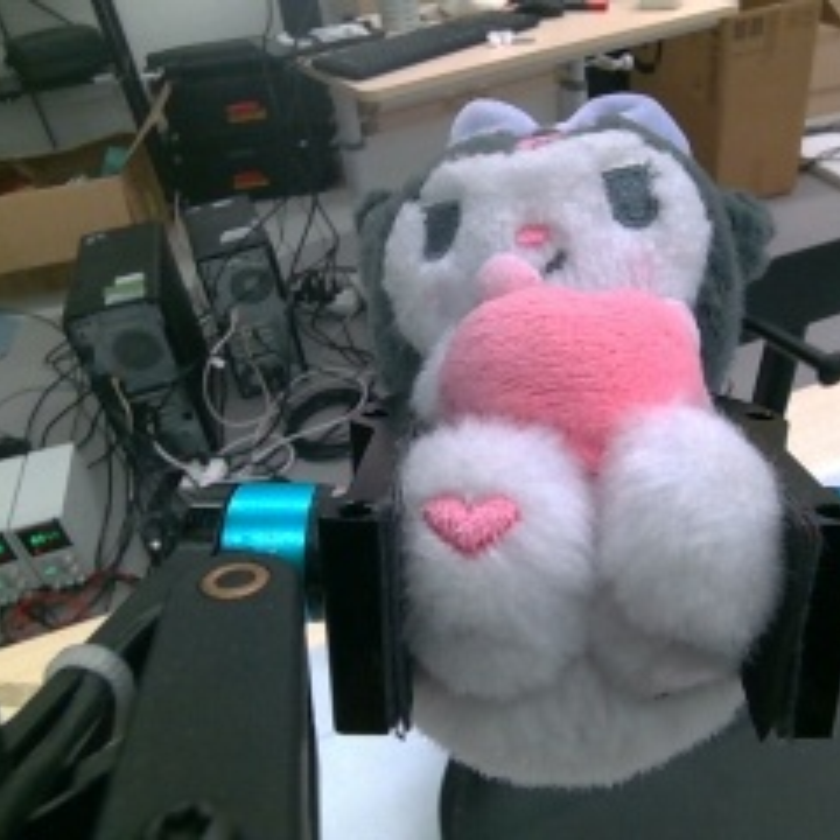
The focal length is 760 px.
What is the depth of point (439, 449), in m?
0.077
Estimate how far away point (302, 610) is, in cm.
6.8
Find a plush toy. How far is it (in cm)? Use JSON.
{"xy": [561, 253], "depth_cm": 8.7}
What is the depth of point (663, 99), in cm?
222.3
